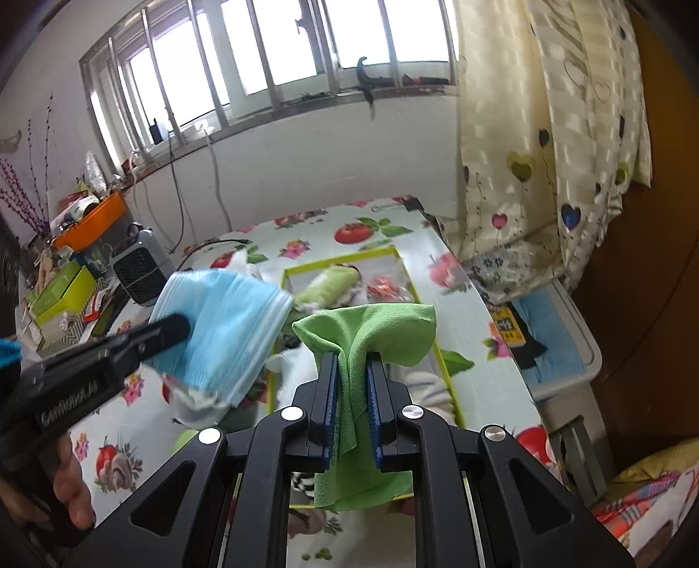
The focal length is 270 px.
Query: I'm trying to figure out if the spot at pixel (257, 386) or the spot at pixel (177, 221) is closer to the camera. Which?
[A] the spot at pixel (177, 221)
[B] the spot at pixel (257, 386)
Result: [B]
Query: The spot at pixel (430, 329) vs the spot at pixel (162, 276): is the first one farther from the camera?
[A] Yes
[B] No
Result: [B]
Query: Depth estimate for the spot at pixel (206, 489), please.
[A] 1.7 in
[B] 3.1 in
Result: [A]
Query: what is distance of the spot at pixel (467, 467) to the camera
[A] 2.4 in
[B] 4.4 in
Result: [A]
Query: the depth at the spot at pixel (393, 163)?
[A] 11.5 in
[B] 22.8 in
[C] 5.8 in
[D] 45.4 in
Result: [B]
